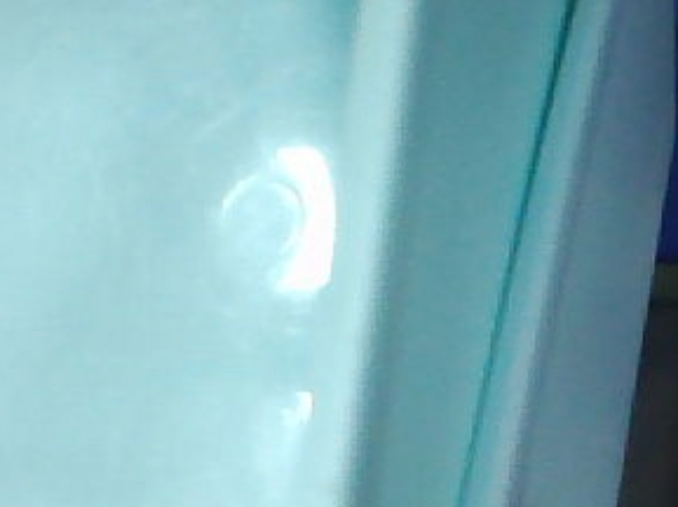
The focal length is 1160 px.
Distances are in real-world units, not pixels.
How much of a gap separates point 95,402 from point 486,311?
0.113 metres

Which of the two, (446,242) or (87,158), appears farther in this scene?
(87,158)

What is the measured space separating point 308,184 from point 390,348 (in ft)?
0.381

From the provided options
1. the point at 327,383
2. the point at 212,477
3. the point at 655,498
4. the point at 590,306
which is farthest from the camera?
the point at 655,498

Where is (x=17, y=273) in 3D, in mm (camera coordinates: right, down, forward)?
(-56, 4, 207)

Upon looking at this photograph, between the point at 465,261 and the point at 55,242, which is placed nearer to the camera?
the point at 465,261

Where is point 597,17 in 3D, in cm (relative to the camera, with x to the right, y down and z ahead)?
(2.6, -2.4, 11.8)

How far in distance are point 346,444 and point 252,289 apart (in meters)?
0.118

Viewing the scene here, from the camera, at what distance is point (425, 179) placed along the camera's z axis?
88 millimetres

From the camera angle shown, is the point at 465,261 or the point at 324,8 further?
the point at 324,8

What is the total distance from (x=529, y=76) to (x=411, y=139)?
32 millimetres

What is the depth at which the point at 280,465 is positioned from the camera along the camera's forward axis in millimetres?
193

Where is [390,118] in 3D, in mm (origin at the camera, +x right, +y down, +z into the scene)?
(4, -10, 82)

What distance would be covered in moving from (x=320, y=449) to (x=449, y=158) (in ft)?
0.088

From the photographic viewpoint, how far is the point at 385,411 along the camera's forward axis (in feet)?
0.272

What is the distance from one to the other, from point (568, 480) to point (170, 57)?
0.104 metres

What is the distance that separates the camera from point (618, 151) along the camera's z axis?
0.523 ft

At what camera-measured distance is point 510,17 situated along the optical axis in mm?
105

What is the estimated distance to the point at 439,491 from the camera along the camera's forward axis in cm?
9.5

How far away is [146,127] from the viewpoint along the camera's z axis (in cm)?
20.1

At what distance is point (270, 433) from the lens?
191mm

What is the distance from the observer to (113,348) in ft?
0.658

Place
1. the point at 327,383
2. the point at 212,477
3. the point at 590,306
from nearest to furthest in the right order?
the point at 327,383
the point at 590,306
the point at 212,477
